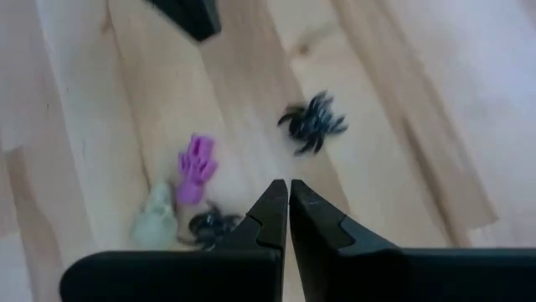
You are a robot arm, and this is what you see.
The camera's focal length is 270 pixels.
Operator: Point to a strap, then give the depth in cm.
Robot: Strap not found
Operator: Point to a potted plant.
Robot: Not in this picture
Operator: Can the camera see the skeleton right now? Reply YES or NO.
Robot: YES
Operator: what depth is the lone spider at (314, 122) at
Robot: 13.3cm
